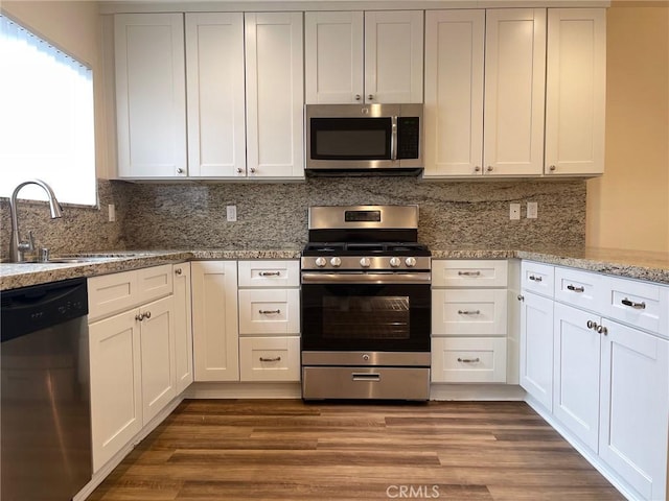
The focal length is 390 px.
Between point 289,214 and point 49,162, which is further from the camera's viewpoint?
point 289,214

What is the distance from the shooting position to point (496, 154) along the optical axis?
241cm

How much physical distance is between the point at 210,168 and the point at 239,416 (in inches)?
58.5

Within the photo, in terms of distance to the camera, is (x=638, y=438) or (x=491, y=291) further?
(x=491, y=291)

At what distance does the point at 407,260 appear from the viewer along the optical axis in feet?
7.25

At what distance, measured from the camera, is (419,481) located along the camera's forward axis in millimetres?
1570

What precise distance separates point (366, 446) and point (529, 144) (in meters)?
1.97

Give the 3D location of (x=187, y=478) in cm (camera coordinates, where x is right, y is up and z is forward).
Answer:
(-60, -94, 161)

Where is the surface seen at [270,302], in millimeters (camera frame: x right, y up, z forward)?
(-376, -303, 2293)

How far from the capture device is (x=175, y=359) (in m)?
2.09

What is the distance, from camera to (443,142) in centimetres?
241

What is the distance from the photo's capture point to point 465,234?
275cm

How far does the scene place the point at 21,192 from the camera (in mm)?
1814

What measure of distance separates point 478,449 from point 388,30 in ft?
7.67

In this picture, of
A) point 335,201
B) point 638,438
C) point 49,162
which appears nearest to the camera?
point 638,438

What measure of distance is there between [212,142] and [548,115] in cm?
207

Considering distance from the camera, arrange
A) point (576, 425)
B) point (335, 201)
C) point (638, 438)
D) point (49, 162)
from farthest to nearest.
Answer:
point (335, 201)
point (49, 162)
point (576, 425)
point (638, 438)

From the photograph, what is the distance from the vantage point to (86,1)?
2273 millimetres

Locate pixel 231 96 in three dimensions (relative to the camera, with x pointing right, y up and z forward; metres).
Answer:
(-0.64, 0.95, 2.42)

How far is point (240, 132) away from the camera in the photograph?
243 cm

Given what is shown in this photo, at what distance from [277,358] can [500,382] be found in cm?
132

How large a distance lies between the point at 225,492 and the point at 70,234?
157 centimetres

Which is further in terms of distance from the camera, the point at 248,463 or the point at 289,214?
the point at 289,214
